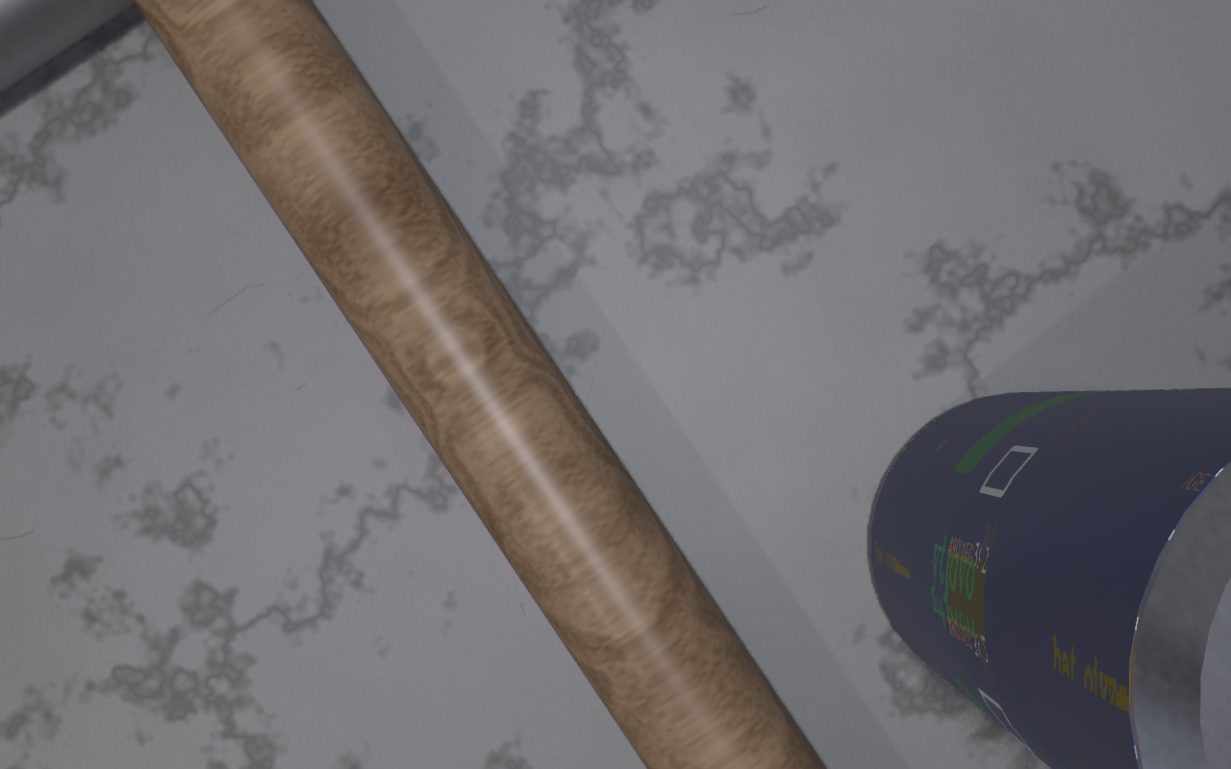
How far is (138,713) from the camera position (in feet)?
0.824

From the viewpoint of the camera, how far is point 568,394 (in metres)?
0.235

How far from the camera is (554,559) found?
0.227m

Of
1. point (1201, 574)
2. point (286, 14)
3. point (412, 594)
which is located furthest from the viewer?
point (412, 594)

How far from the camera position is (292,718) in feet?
0.824

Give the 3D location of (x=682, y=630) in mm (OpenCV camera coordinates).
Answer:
(11, 39, 228)

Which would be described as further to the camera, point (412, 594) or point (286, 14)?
point (412, 594)

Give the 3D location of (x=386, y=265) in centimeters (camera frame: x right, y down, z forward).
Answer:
(-3.7, -1.9, 22.7)

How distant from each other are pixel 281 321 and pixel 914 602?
0.392 feet

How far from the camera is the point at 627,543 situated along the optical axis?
228 millimetres

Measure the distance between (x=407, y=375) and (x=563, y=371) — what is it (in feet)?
0.109

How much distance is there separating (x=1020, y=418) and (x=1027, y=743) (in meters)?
0.047

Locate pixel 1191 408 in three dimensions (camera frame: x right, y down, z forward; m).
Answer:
(0.060, 0.002, 0.148)

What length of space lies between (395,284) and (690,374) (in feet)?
0.185

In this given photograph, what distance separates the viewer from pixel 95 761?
25.1cm

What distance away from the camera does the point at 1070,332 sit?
0.827 ft

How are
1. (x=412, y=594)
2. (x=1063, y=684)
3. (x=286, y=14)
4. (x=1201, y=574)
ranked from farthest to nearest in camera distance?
1. (x=412, y=594)
2. (x=286, y=14)
3. (x=1063, y=684)
4. (x=1201, y=574)

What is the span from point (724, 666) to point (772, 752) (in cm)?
1.6

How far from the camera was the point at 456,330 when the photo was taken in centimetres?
22.7

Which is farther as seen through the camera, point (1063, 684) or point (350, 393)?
point (350, 393)

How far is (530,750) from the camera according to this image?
251 mm

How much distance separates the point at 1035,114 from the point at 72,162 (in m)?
0.171

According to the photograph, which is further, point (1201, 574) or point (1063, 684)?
point (1063, 684)
